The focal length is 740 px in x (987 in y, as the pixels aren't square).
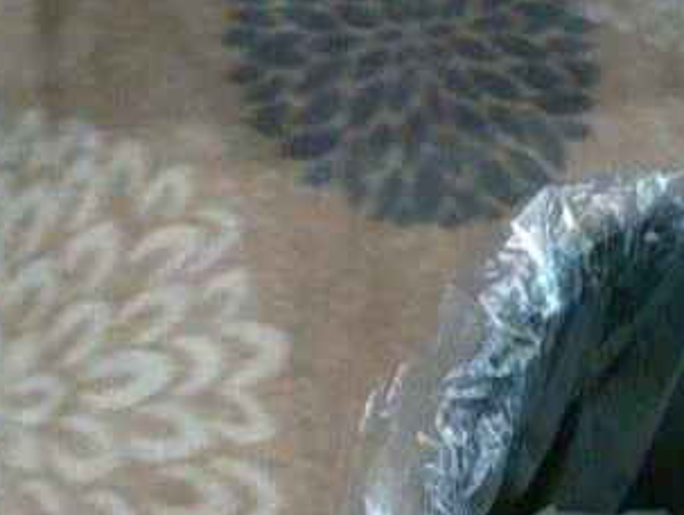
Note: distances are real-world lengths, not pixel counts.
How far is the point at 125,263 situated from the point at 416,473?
0.456m

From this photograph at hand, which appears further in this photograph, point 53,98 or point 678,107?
point 678,107

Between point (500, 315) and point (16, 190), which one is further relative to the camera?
point (16, 190)

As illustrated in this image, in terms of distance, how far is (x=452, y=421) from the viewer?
0.177m

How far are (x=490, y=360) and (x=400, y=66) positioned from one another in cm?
55.1

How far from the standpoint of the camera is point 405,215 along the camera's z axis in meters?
0.630

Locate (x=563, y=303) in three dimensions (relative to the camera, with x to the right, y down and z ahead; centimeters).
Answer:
(6.0, 0.9, 19.5)

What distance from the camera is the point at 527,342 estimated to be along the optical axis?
18.5 centimetres

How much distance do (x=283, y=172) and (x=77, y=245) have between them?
17.3 cm

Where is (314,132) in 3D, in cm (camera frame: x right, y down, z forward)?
(-2.3, -8.3, 66.5)

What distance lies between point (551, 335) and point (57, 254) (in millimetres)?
484

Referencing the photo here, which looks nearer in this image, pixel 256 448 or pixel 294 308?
pixel 256 448

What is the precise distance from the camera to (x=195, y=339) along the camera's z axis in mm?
563

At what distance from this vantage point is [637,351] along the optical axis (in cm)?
21.6

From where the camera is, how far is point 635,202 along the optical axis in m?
0.204

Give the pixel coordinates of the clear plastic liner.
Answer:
(547,321)

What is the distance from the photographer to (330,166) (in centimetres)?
65.0

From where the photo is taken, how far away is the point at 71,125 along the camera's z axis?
2.125ft
